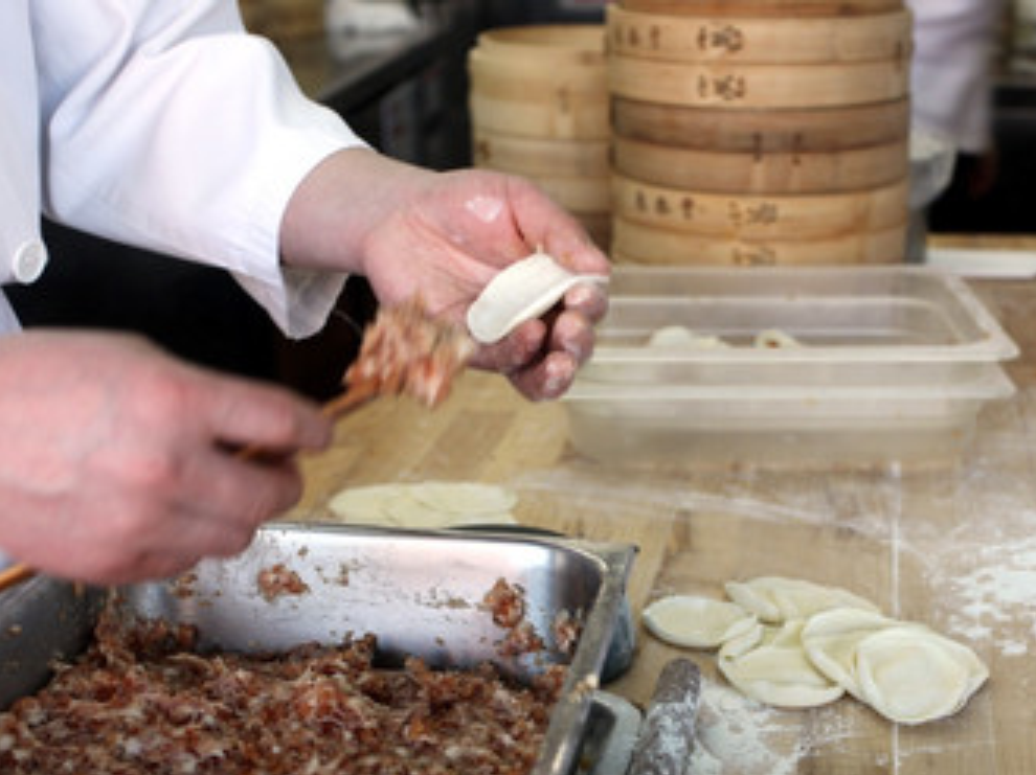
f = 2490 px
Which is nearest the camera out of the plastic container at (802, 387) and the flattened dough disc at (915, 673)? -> Pretty sure it's the flattened dough disc.
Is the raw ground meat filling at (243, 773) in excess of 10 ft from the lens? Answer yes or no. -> no
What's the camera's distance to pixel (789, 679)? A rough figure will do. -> Close to 5 ft.
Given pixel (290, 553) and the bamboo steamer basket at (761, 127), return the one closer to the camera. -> Looks like pixel (290, 553).
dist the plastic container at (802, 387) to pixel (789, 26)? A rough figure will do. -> Around 1 ft.
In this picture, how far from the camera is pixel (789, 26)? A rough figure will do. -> The depth is 7 ft.
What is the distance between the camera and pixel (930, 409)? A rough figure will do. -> Its depth is about 6 ft.
